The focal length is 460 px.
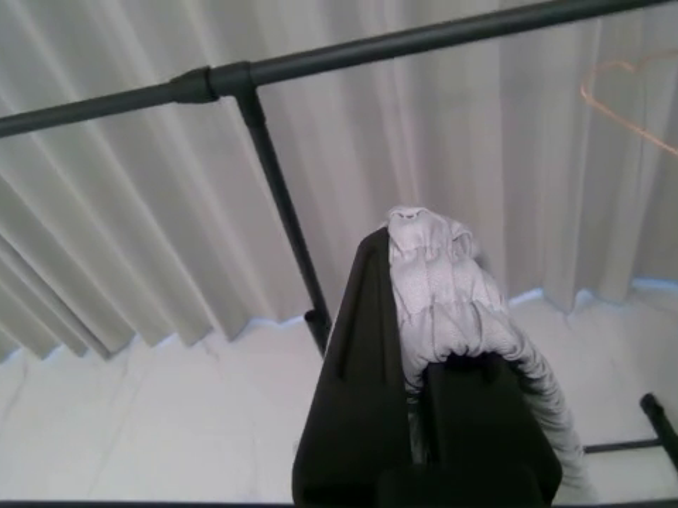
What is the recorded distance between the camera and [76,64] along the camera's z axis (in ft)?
3.77

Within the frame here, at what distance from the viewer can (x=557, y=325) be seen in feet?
4.78

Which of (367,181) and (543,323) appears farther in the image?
(543,323)

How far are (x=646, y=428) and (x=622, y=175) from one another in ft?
2.20

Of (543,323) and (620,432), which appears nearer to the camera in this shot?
(620,432)

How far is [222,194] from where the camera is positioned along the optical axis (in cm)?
137.4

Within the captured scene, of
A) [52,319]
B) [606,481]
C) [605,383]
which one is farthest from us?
[52,319]

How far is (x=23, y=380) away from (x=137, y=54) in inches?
54.93

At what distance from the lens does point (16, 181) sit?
1.36m

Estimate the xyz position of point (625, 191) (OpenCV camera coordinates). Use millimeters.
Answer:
(780, -171, 1212)

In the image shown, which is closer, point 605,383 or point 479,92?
point 479,92

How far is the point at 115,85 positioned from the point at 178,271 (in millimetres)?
630

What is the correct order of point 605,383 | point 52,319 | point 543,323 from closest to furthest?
point 605,383 → point 543,323 → point 52,319

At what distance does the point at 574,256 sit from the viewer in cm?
133.3

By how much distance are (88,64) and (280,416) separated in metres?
1.11

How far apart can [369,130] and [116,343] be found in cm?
129.2

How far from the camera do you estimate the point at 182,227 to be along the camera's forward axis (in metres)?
1.46

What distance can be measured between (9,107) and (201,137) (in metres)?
0.47

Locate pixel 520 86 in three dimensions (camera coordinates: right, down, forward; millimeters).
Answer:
(443, -407, 1097)

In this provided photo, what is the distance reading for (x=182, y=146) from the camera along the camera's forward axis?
126.4 centimetres

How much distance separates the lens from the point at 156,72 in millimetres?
1142

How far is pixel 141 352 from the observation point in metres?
1.78

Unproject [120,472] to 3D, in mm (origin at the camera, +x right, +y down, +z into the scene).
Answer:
(-670, 674, 1431)
